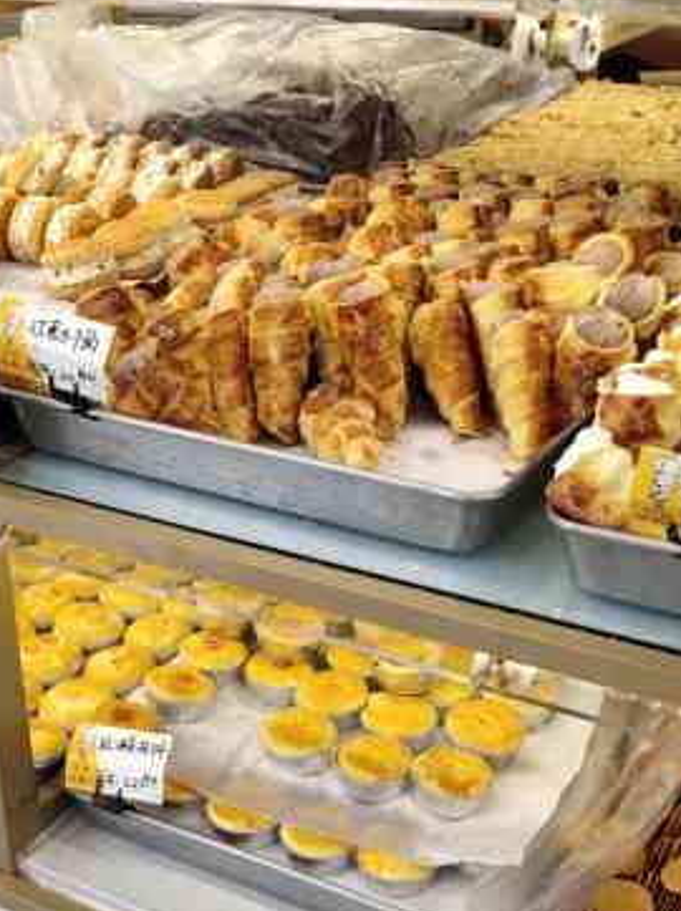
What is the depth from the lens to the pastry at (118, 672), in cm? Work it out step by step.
Opposite edges: (87, 659), (141, 682)
Physical size parallel to the image plane: about 5.7 cm
Apparent size = sqrt((141 - 87)^2 + (682 - 659)^2) = 59 px
Focal length: about 1480 px
Distance from the camera = focal length * physical size / apparent size = 1480 * 5.7 / 59 = 143.0 cm
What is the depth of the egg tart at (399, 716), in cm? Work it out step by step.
Opposite edges: (364, 705), (436, 729)
Physical size parallel to the image plane: about 6.7 cm
Apparent size = sqrt((436 - 364)^2 + (729 - 705)^2) = 76 px
Distance from the camera = focal length * physical size / apparent size = 1480 * 6.7 / 76 = 130.5 cm
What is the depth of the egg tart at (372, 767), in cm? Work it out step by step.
Opposite edges: (335, 765), (410, 765)
Physical size parallel to the image plane: about 6.6 cm
Apparent size = 410 - 335 = 75 px
Distance from the camera = focal length * physical size / apparent size = 1480 * 6.6 / 75 = 130.2 cm
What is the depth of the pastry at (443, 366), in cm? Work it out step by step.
Opposite edges: (431, 298), (466, 438)
Physical size parallel to the image plane: about 10.4 cm
Apparent size = sqrt((466 - 431)^2 + (438 - 298)^2) = 144 px
Distance from the camera = focal length * physical size / apparent size = 1480 * 10.4 / 144 = 106.9 cm
